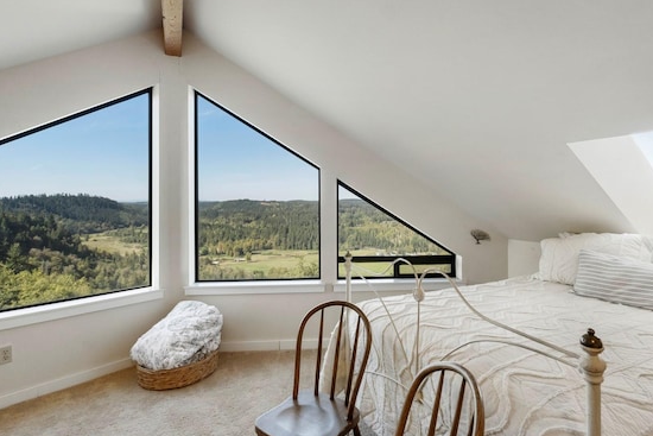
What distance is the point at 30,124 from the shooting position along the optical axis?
8.09 feet

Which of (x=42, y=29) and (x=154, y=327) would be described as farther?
(x=154, y=327)

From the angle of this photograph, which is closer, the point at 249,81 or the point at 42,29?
the point at 42,29

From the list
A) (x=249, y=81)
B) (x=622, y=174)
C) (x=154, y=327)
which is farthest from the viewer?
(x=249, y=81)

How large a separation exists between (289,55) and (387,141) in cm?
103

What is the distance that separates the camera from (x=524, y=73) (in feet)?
5.23

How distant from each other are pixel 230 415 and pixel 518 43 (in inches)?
97.8

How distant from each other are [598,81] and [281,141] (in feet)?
7.81

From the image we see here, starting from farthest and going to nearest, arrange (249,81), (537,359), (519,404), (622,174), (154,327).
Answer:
(249,81)
(154,327)
(622,174)
(537,359)
(519,404)

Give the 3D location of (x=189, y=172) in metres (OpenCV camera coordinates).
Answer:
(-1.21, -0.40, 3.14)

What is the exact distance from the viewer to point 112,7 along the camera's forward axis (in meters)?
2.38

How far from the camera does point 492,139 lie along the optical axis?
2.19m

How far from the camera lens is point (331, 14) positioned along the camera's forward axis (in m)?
1.87

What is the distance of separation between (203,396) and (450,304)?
1733 mm

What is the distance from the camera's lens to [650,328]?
1549mm

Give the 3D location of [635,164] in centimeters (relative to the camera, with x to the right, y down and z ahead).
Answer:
(202, -35, 222)

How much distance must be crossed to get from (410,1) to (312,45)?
846 mm

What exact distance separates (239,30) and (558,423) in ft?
9.31

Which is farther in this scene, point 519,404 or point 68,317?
point 68,317

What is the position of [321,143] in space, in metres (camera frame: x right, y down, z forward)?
(-0.05, -0.69, 3.25)

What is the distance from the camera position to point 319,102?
2.91 meters

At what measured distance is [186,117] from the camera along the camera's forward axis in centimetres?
309

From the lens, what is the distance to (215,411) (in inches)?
85.4
